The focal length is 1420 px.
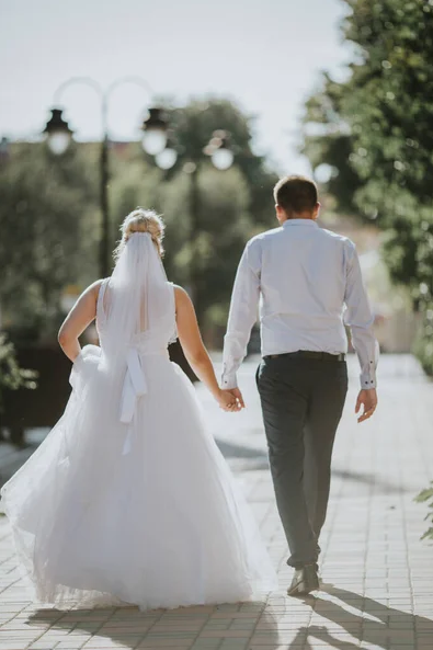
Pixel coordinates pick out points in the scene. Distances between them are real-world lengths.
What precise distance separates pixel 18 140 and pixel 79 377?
48.1 meters

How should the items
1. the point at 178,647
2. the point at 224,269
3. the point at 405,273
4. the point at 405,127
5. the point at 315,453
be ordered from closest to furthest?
the point at 178,647 < the point at 315,453 < the point at 405,127 < the point at 405,273 < the point at 224,269

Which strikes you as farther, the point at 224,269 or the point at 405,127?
the point at 224,269

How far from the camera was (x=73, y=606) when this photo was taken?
6899 millimetres

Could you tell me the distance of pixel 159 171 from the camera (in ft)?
225

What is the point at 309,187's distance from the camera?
7238 millimetres

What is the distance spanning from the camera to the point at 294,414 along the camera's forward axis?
7051mm

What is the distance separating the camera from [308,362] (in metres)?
7.01

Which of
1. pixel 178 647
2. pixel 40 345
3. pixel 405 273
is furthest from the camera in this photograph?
pixel 405 273

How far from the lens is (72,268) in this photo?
52.1 m

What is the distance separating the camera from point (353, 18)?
2208cm

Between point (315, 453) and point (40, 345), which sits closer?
point (315, 453)

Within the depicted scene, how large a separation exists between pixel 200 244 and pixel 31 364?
34284mm

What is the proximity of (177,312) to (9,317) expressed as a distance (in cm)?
4304

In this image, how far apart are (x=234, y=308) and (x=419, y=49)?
257 inches

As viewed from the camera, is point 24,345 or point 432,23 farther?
point 24,345

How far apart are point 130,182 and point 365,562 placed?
182 ft

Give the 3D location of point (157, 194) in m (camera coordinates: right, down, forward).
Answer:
(-2.57, -5.66, 61.72)

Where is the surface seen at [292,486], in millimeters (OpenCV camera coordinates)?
(373, 794, 7016)

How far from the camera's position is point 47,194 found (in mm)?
52188

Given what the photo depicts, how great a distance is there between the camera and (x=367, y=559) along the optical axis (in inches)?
326

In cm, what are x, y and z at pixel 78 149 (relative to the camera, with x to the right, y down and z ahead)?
(-535, -679, 5512)

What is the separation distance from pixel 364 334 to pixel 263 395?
0.59 m
